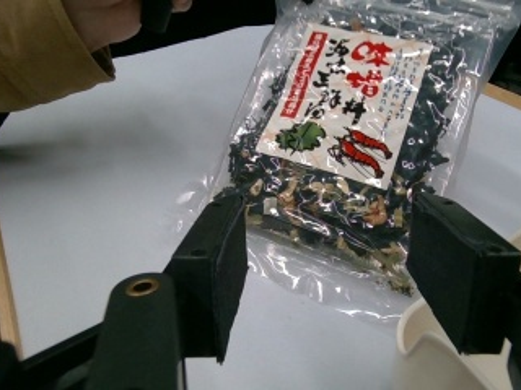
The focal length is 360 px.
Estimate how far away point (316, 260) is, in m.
0.254
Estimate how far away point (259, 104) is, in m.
0.293
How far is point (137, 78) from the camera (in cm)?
47.0
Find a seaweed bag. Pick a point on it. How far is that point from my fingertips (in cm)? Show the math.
Where the fingertips would meet: at (325, 215), depth ≈ 11.2 cm
Seaweed bag: at (352, 122), depth ≈ 26.7 cm
Forward = object depth - fingertip depth = 26.7 - 11.2 = 15.5 cm
Right of the fingertips ≈ 3.3 cm
Down from the fingertips ≈ -6.1 cm
Total distance = sqrt(forward^2 + right^2 + down^2) = sqrt(15.5^2 + 3.3^2 + (-6.1)^2) = 17.0 cm
